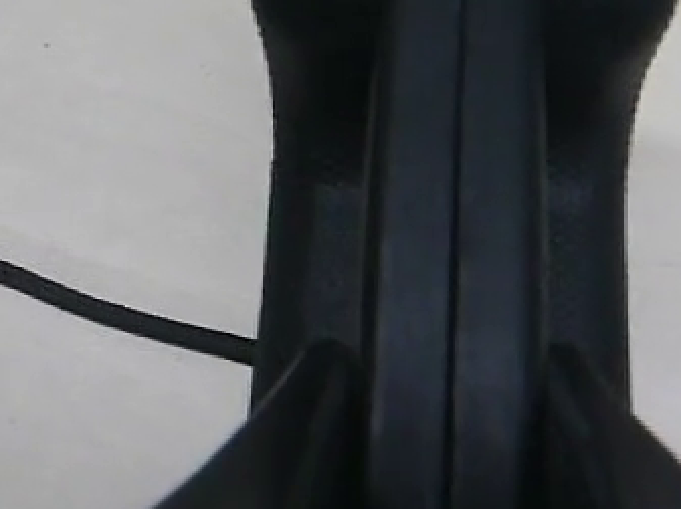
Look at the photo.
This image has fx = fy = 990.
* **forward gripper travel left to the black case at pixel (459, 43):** 15 mm
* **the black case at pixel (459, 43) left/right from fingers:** 4 mm to the right
